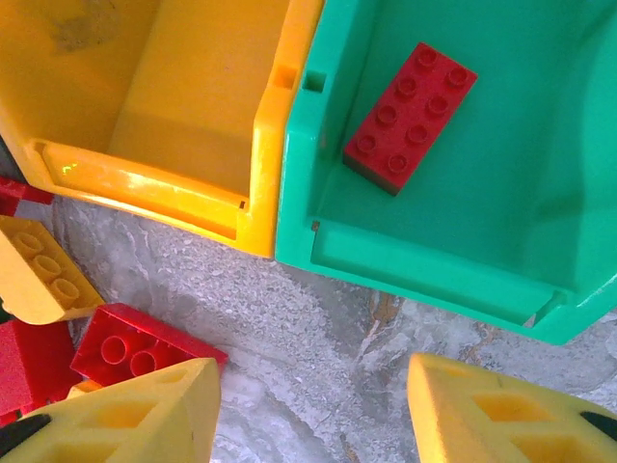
* **required vertical end effector shift to the yellow bin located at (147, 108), wrist frame:** Up: 1.8 in
* **the yellow bin offset from gripper (L/R):** Left: 3.5 in
* **the yellow bin distance along gripper axis:** 5.6 in
